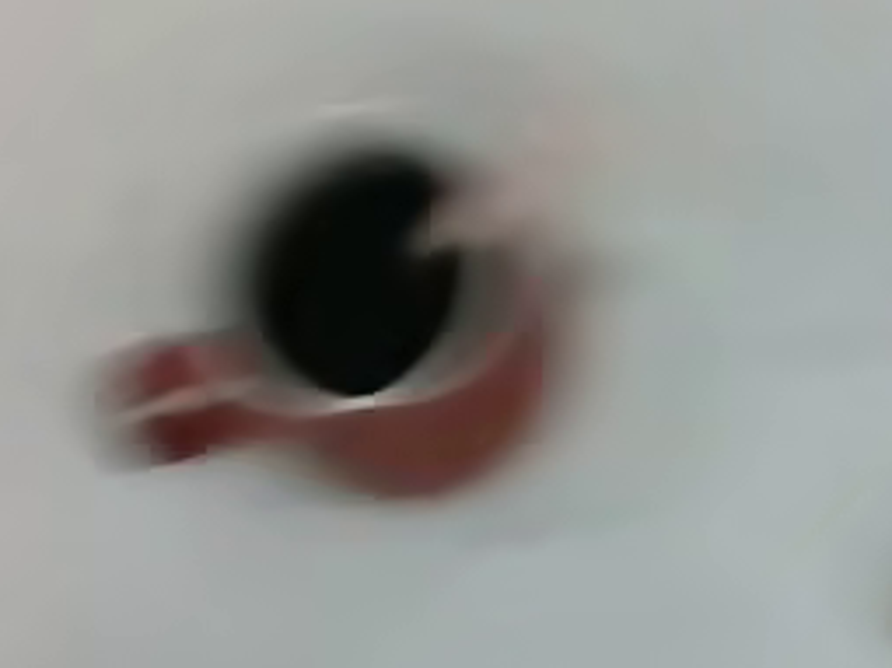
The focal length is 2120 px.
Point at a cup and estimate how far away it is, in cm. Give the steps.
Location: (369, 382)
Edge pixels: (236, 244), (486, 473)
Apparent size = √((486 - 236)² + (473 - 244)²) = 339 px
Actual size ≈ 9.2 cm
Distance = focal length · actual size / apparent size = 2120 · 9.2 / 339 = 57.5 cm
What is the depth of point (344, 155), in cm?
57.2
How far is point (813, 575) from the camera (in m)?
0.591
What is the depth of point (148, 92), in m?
0.630
